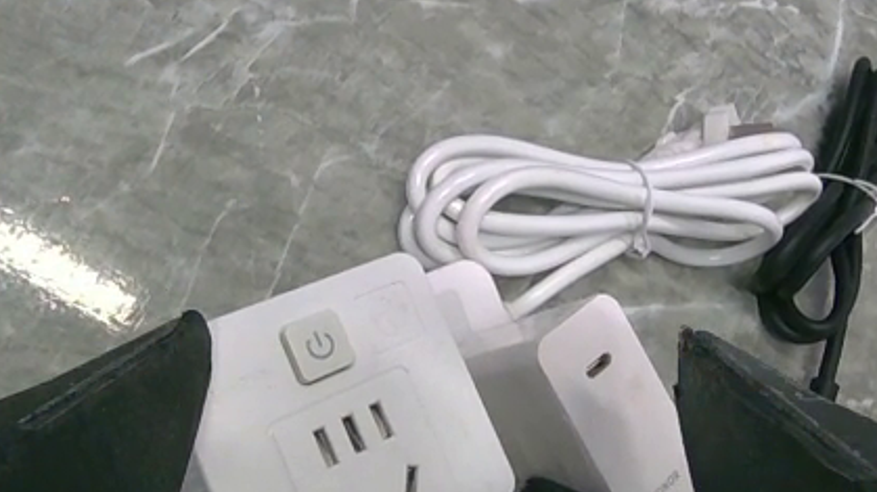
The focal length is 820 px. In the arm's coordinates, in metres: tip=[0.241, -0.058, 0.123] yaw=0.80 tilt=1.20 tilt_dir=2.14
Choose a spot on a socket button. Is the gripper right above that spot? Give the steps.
Socket button: pixel (319, 346)
Where the gripper would land: (386, 356)
Error right in the image ≈ -0.015 m
Error up in the image ≈ 0.001 m
Image right, in the arm's axes = (cos(yaw), sin(yaw)) = (cos(0.80), sin(0.80)) = (0.697, 0.717)
Image up, in the arm's axes = (-sin(yaw), cos(yaw)) = (-0.717, 0.697)
Move = error right × image right + error up × image up = -0.015 × (0.697, 0.717) + 0.001 × (-0.717, 0.697) = (-0.011, -0.010) m
Goal = tip + move = (0.241, -0.058) + (-0.011, -0.010) = (0.230, -0.068) m
Length of the move = √((-0.011)² + (-0.010)²) = 0.015 m
Lined up (within 0.02 m)? 0.015 < 0.02, so yes
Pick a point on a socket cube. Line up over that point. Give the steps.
Socket cube: pixel (340, 461)
Where the gripper would land: (386, 356)
Error right in the image ≈ -0.009 m
Error up in the image ≈ -0.021 m
Image right, in the arm's axes = (cos(yaw), sin(yaw)) = (cos(0.80), sin(0.80)) = (0.697, 0.717)
Image up, in the arm's axes = (-sin(yaw), cos(yaw)) = (-0.717, 0.697)
Move = error right × image right + error up × image up = -0.009 × (0.697, 0.717) + (-0.021) × (-0.717, 0.697) = (0.009, -0.021) m
Goal = tip + move = (0.241, -0.058) + (0.009, -0.021) = (0.250, -0.079) m
Length of the move = √(0.009² + (-0.021)²) = 0.023 m
Lined up before the move (within 0.02 m)? 0.023 ≥ 0.02, so no
